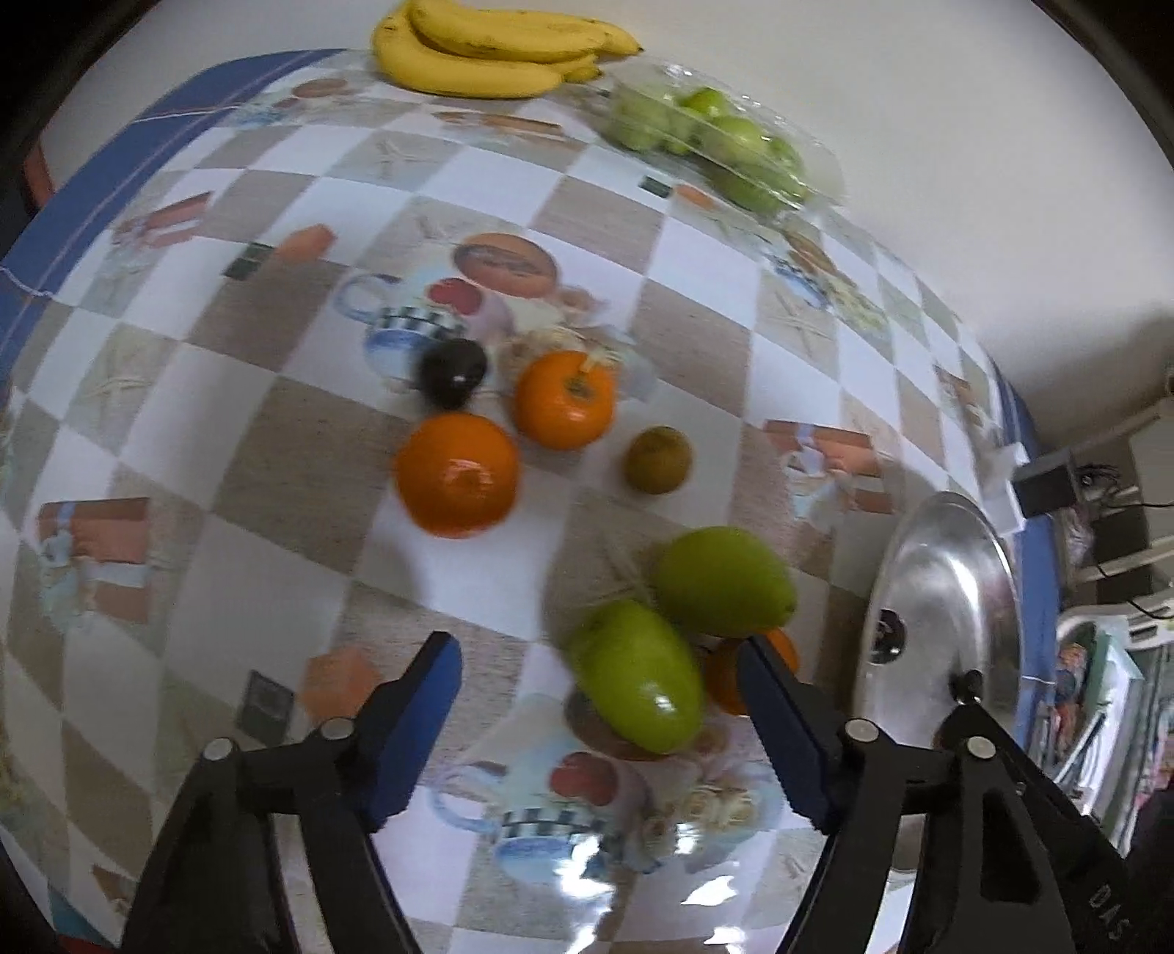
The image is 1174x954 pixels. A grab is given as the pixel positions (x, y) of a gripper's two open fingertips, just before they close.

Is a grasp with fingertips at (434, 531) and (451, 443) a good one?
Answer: No

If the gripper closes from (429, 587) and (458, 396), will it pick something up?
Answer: Yes

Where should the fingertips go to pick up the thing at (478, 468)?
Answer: [[368, 486], [542, 490]]

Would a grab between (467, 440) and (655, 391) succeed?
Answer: No

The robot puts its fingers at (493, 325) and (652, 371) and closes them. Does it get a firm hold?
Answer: No

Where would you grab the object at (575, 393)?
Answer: [[491, 379], [626, 450]]

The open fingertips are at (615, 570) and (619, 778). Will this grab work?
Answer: Yes

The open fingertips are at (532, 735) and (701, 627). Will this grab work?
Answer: No

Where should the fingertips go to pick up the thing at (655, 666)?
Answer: [[577, 571], [674, 770]]

